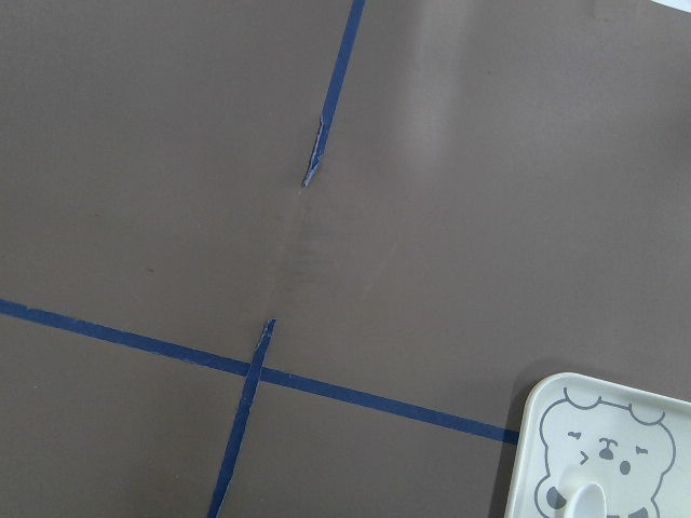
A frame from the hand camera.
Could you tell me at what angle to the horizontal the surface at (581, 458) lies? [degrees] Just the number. 1
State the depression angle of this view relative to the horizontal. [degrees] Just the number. 79
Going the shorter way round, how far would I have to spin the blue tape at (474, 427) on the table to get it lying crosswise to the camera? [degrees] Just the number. 15
